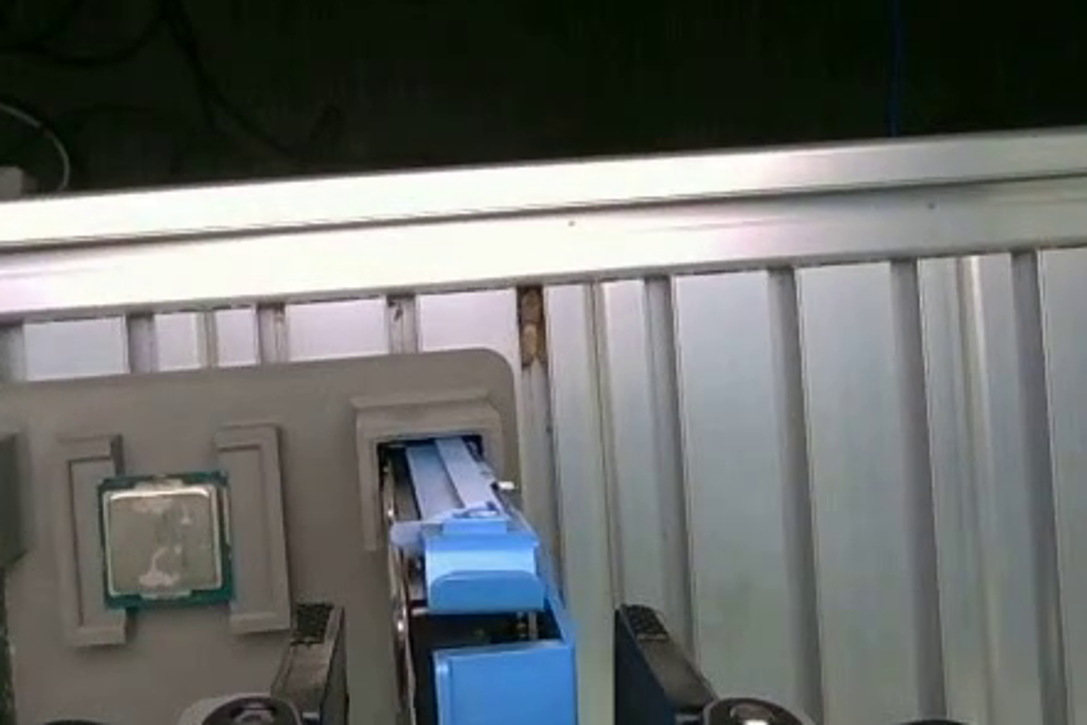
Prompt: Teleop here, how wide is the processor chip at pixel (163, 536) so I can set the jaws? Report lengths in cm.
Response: Approx. 3.6 centimeters

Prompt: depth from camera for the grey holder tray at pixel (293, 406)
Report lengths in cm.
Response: Approx. 28.8 centimeters

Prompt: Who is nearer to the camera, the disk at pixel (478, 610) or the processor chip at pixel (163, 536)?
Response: The disk

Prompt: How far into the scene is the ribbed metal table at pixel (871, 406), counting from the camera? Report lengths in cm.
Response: Approx. 30.5 centimeters

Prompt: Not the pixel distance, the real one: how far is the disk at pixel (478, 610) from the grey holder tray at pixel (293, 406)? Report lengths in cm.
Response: Approx. 15.1 centimeters

